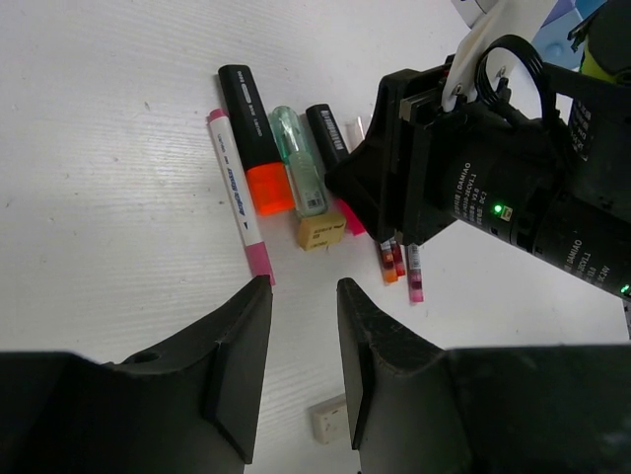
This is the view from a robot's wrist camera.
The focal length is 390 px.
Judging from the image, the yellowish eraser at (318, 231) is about 3.6 cm long.
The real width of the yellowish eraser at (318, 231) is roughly 2.3 cm.
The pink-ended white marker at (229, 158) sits 25.2 cm from the camera.
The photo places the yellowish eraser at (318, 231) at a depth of 27.1 cm.
